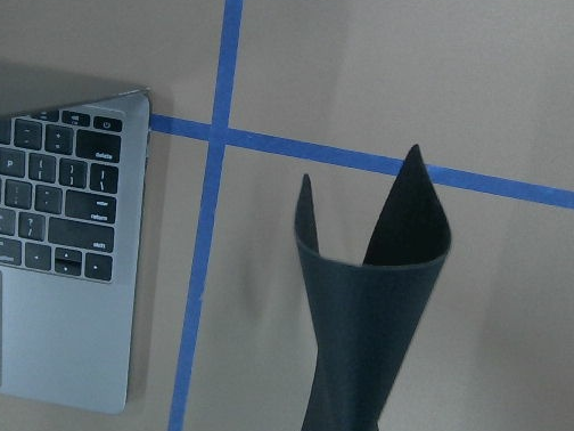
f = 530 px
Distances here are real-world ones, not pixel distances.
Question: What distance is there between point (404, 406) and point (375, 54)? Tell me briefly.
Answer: About 219mm apart.

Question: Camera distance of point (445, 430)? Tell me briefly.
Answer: I'd estimate 340mm.

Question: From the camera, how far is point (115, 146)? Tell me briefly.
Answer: 307mm or so.

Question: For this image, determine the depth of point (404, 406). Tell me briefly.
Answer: Looks like 339mm.

